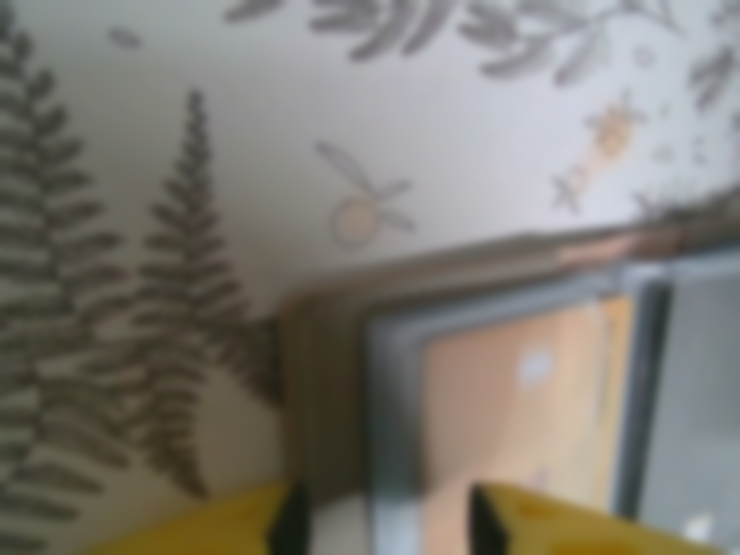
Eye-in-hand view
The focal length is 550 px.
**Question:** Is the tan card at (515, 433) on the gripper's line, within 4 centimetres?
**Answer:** yes

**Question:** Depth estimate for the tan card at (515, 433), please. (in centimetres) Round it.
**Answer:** It's about 11 centimetres away.

